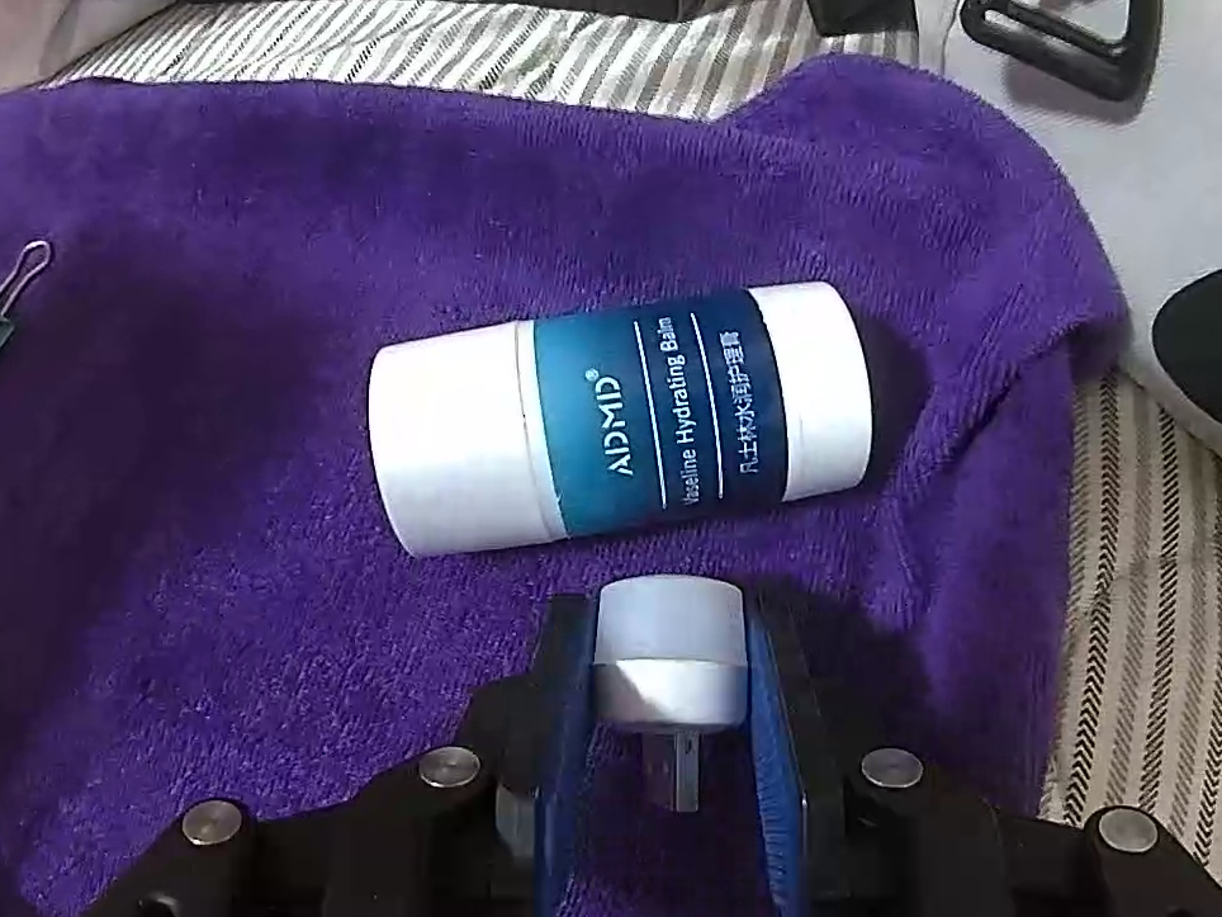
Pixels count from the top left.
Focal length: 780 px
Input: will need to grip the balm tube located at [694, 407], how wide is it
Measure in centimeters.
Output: 3.3 cm
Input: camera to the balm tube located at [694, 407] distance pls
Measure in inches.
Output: 4.4 in
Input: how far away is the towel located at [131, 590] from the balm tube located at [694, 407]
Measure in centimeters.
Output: 12.2 cm
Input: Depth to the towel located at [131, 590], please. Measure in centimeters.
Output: 13.0 cm
